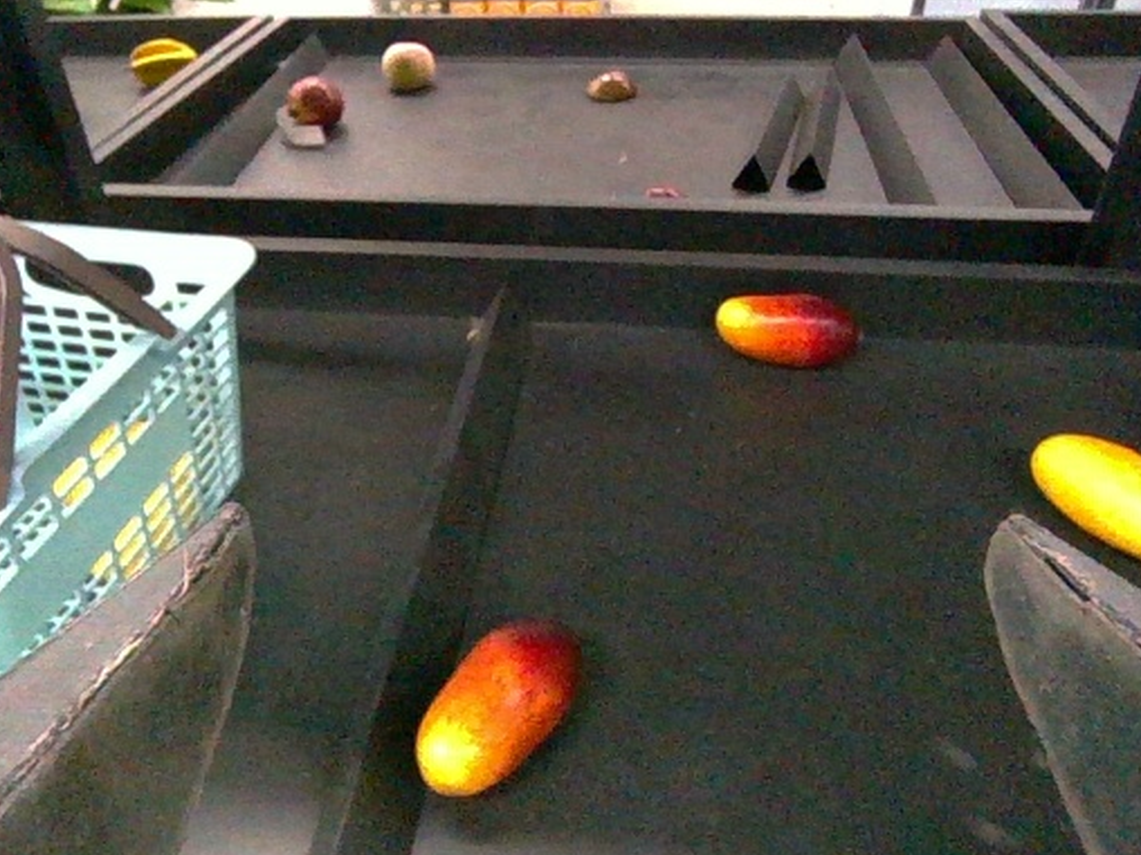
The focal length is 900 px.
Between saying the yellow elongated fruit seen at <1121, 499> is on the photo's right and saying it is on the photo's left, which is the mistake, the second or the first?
The second

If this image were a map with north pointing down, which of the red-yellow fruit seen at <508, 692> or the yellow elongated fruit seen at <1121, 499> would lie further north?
The red-yellow fruit

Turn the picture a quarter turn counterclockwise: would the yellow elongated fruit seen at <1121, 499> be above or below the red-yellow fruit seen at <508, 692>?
Above

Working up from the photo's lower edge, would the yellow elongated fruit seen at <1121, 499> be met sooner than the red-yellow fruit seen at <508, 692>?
No

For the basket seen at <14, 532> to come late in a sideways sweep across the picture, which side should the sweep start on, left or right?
Right

